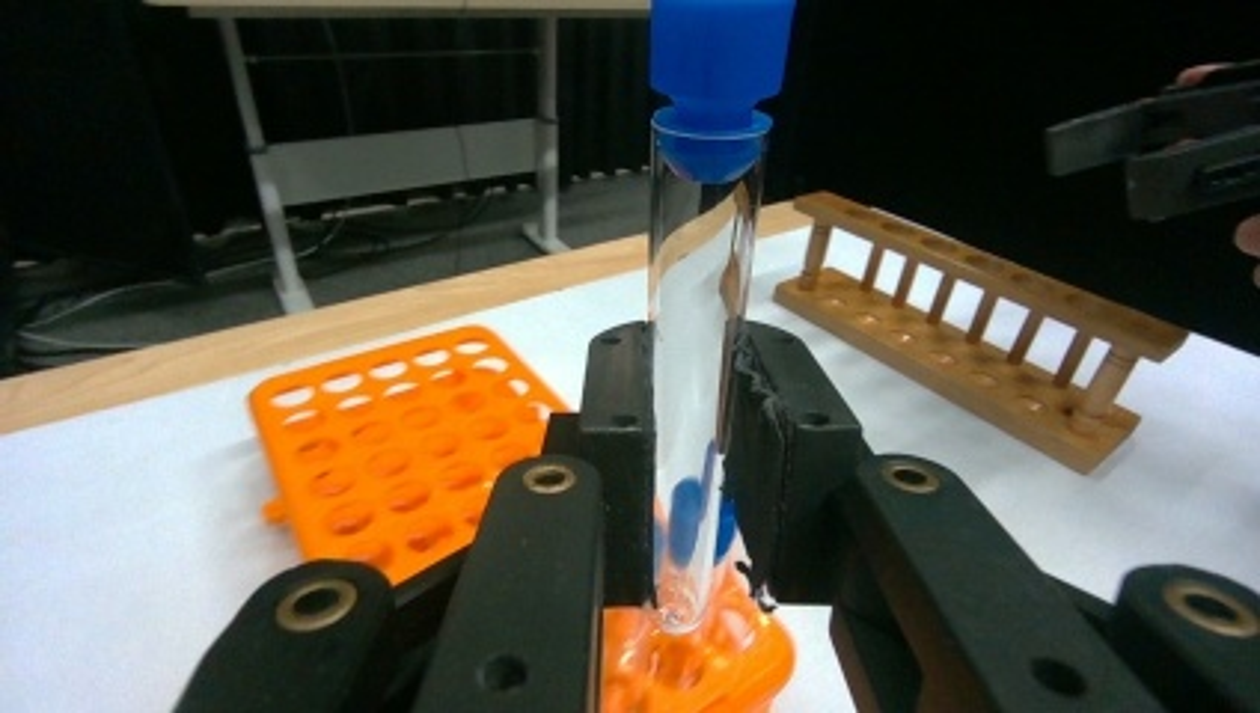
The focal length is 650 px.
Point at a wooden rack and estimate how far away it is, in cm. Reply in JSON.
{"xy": [1062, 417], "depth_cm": 38.4}
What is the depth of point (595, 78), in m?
2.339
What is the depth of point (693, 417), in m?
0.085
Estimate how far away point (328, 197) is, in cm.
165.1
